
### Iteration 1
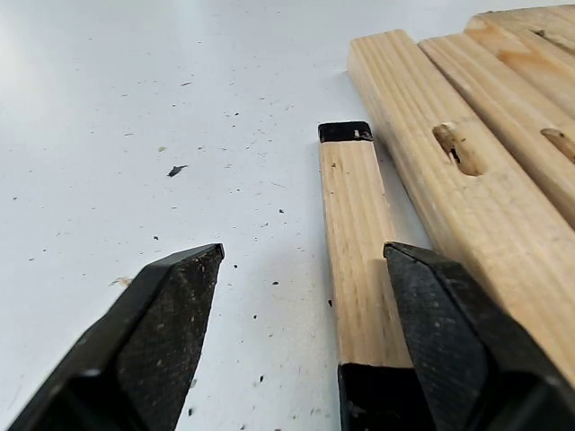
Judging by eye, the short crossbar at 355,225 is 11.0 centimeters from the camera.

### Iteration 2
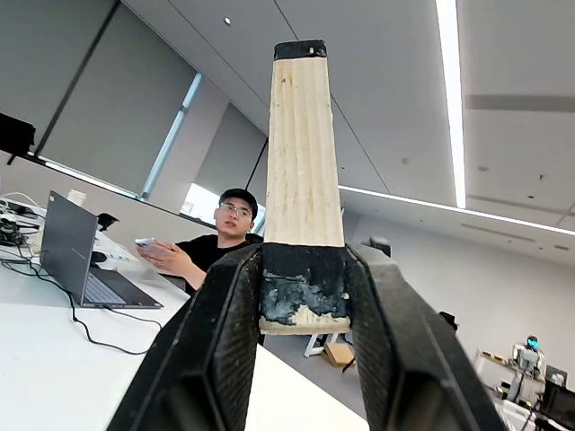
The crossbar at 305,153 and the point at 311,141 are 0.7 centimeters apart.

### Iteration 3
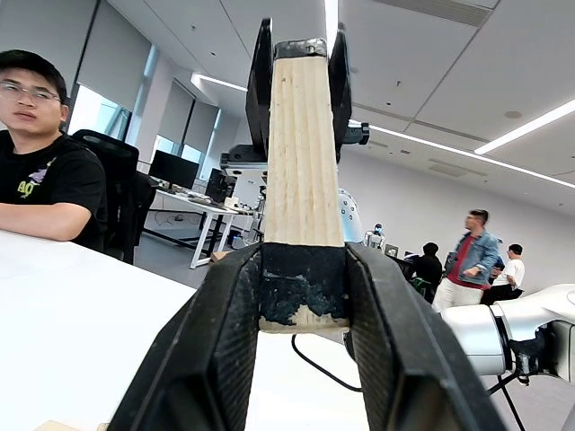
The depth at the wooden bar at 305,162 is 11.3 centimeters.
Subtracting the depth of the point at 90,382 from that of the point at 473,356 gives -7.6 centimeters.
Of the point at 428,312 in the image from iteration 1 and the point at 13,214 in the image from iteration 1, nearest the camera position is the point at 428,312 in the image from iteration 1.
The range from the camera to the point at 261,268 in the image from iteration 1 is 11.1 centimeters.
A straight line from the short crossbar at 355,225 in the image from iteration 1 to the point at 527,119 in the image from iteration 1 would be 8.9 centimeters long.
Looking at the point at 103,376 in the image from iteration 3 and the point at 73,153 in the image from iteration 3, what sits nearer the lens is the point at 103,376 in the image from iteration 3.
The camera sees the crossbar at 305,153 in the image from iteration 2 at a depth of 11.3 centimeters.
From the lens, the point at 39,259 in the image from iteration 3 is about 64.0 centimeters away.
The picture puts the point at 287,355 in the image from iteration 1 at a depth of 9.3 centimeters.
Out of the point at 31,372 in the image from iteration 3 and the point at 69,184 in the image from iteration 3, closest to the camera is the point at 31,372 in the image from iteration 3.
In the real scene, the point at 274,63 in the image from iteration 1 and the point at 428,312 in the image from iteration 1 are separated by 20.1 centimeters, point to point.
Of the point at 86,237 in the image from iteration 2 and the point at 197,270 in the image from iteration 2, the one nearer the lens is the point at 86,237 in the image from iteration 2.
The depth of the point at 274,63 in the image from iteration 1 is 20.0 centimeters.
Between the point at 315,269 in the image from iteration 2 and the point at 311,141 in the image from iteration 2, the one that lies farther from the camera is the point at 311,141 in the image from iteration 2.
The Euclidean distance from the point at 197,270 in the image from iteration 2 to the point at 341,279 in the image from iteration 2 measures 93.5 centimeters.
